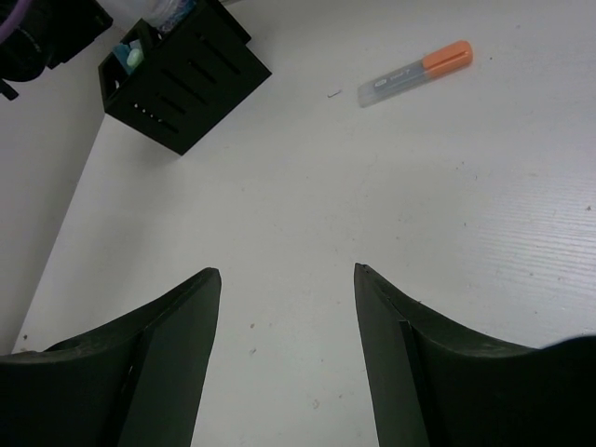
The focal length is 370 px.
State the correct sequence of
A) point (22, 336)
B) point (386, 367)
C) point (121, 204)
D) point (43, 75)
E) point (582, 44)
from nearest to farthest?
point (386, 367)
point (582, 44)
point (121, 204)
point (22, 336)
point (43, 75)

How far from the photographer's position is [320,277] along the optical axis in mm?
377

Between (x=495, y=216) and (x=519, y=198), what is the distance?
0.02 meters

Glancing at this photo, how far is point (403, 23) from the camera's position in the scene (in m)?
0.42

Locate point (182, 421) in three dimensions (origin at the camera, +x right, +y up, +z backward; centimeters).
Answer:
(-3.2, -5.4, -10.0)

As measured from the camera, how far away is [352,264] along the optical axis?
363mm

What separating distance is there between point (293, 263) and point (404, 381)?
322 millimetres

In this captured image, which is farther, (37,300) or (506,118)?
(37,300)

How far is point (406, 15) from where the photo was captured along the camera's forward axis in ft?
1.38

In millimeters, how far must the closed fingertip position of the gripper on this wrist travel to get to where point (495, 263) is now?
221

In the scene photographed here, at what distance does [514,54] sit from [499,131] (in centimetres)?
8.0

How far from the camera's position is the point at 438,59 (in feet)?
1.19

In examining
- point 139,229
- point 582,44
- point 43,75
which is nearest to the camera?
point 582,44

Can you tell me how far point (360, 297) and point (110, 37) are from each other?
954 mm

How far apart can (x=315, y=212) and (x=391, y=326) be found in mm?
317

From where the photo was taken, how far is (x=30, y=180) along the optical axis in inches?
28.30

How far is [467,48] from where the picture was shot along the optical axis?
34.9cm

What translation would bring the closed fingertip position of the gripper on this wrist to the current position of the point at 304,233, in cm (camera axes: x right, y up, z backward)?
(1.1, 1.2, -25.5)

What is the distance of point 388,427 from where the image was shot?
0.10 metres

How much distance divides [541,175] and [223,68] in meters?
0.39

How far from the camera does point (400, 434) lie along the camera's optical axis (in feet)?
0.27

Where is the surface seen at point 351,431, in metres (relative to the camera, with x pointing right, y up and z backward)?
(0.045, -0.177, -0.316)

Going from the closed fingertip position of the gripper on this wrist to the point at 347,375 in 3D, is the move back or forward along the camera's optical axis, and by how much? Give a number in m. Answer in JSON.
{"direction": "forward", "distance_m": 0.183}

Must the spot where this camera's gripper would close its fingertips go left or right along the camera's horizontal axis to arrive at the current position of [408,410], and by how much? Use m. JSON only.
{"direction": "right", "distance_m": 0.028}

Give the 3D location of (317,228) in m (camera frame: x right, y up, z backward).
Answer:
(0.019, -0.002, -0.397)

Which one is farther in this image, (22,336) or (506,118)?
(22,336)

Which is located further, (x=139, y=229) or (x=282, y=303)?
(x=139, y=229)
